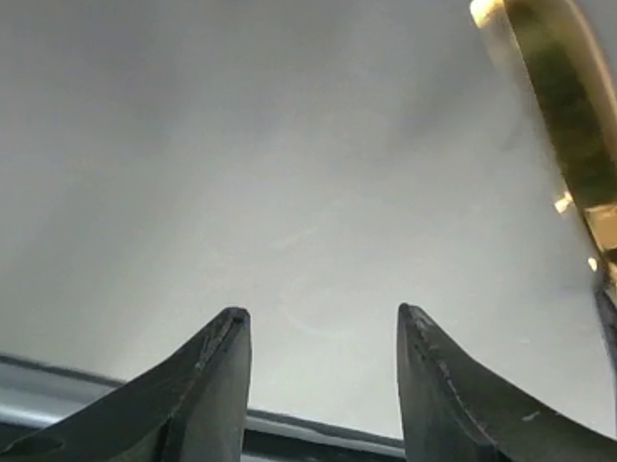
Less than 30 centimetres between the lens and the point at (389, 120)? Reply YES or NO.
YES
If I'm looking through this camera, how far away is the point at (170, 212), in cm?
19 centimetres
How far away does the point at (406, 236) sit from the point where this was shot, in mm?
204 millimetres
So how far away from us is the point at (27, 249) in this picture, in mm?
198 millimetres
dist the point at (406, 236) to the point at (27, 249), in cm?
11 centimetres
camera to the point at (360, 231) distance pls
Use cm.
20 centimetres
